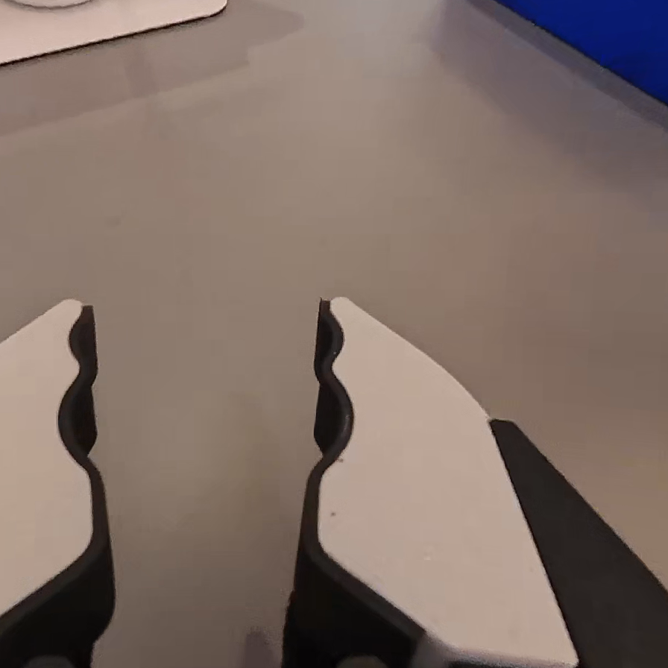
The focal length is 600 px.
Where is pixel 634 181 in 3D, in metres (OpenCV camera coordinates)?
(0.171, -0.090, 0.408)

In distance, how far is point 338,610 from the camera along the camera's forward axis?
7.1cm

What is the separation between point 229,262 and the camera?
29.1 cm

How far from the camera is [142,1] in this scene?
0.418m

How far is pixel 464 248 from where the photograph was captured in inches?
13.27

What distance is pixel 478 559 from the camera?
0.075 meters

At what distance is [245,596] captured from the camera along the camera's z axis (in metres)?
0.201

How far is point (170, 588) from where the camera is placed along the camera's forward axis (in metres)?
0.195

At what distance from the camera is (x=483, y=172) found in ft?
1.256

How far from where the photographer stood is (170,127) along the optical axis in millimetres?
344
